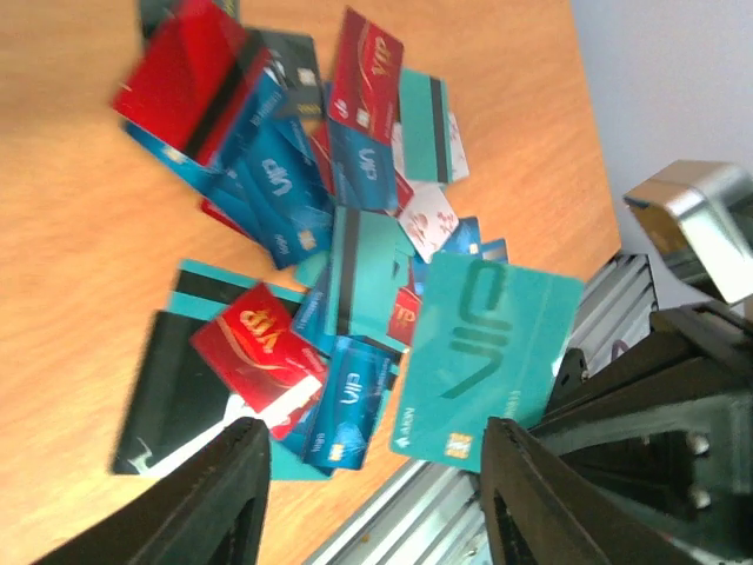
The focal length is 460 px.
The red card at <370, 55> stays put; if you carried the teal credit card at <495, 320> there, would you move it right or left across the image?
left
Compared to the red card at <370, 55>, is the teal VIP card at <427, 153> down or up on screen?
down
Looking across the image horizontally, which side of the teal VIP card at <427, 153> are the gripper fingers on?
left
